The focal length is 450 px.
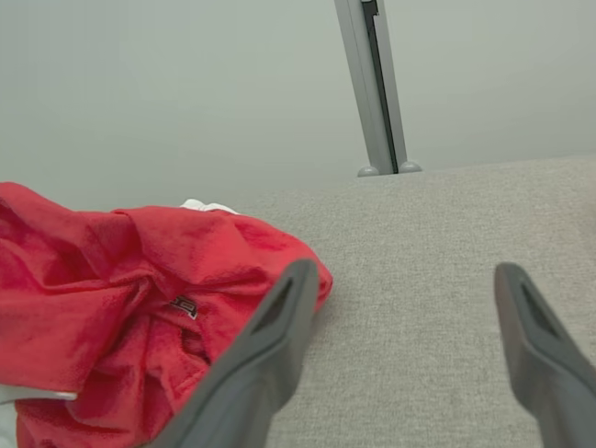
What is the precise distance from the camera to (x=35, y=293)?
232 mm

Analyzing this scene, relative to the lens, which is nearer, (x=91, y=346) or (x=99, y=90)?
(x=91, y=346)

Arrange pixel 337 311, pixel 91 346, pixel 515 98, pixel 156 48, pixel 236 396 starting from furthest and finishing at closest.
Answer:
pixel 156 48
pixel 515 98
pixel 337 311
pixel 91 346
pixel 236 396

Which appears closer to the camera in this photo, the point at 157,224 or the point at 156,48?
the point at 157,224

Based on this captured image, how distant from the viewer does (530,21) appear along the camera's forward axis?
57.9cm

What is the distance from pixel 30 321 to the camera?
222mm

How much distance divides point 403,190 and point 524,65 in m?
0.36

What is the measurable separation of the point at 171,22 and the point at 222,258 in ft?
1.97

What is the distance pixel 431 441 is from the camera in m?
0.19

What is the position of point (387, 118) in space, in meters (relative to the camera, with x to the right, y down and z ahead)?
(0.144, -0.173, 0.732)

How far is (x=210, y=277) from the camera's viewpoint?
241mm

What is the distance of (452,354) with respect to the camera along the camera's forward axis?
22.5 cm

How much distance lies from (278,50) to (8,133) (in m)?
0.54

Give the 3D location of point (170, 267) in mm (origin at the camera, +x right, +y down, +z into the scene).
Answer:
(-61, 21, 241)

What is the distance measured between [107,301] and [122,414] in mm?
54

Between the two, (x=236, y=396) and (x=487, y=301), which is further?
(x=487, y=301)

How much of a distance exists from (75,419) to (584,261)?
29.2cm

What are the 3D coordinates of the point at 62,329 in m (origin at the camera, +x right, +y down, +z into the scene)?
(-0.101, 0.047, 0.223)

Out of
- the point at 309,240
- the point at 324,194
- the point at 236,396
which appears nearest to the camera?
the point at 236,396

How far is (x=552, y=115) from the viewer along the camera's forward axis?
2.060ft

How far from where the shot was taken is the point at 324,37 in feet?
2.23

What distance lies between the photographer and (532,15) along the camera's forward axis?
575 millimetres

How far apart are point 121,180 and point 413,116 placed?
0.55 m
